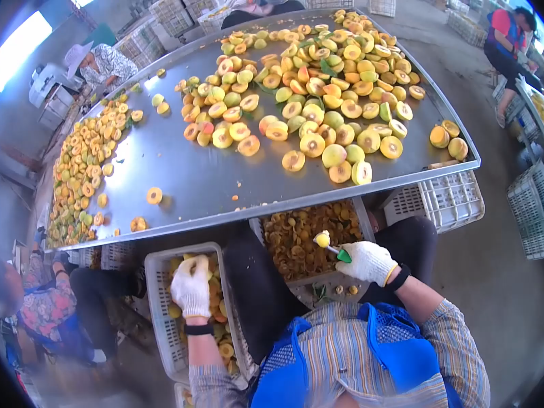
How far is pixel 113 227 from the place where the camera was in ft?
2.119

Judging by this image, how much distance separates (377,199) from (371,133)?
436 mm

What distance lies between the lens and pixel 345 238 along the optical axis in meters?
0.653

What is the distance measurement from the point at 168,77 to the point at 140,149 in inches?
19.74

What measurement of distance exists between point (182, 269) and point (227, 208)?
7.92 inches

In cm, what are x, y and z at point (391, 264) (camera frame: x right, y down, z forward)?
(23.3, 12.1, 34.9)

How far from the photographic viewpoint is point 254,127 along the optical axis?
628 mm

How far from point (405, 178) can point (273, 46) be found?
0.879 metres

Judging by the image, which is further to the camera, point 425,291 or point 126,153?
point 126,153

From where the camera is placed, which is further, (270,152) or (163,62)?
(163,62)

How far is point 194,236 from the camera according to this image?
3.057 feet

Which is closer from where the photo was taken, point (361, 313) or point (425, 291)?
point (425, 291)

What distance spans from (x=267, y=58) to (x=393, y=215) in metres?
0.851

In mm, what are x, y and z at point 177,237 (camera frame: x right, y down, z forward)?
(-471, 166, 955)

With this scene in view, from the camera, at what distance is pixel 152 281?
2.239 feet

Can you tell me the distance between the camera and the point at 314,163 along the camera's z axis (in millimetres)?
550

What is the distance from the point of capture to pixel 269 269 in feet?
1.581

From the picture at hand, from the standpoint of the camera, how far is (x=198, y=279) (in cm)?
39.3

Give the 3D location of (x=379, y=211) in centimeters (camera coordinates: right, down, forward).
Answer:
(47.4, 3.6, 84.1)

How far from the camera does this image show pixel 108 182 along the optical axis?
0.717 meters

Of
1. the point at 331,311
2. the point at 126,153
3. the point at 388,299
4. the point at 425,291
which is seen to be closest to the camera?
the point at 425,291

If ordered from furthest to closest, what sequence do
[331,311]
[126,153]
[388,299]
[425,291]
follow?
[126,153]
[388,299]
[331,311]
[425,291]

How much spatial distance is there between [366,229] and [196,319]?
1.709ft
